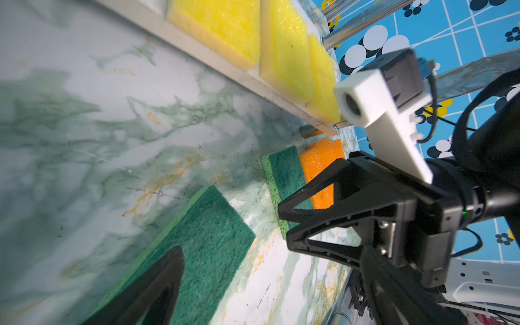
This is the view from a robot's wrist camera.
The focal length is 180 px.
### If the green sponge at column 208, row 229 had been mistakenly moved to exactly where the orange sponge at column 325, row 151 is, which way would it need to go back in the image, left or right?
left

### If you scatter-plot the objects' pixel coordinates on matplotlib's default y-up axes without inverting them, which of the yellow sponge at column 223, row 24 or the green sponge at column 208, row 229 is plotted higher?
the green sponge

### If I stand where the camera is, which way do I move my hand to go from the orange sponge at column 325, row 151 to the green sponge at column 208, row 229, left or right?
left

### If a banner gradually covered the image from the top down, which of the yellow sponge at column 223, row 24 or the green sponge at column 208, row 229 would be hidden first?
the yellow sponge

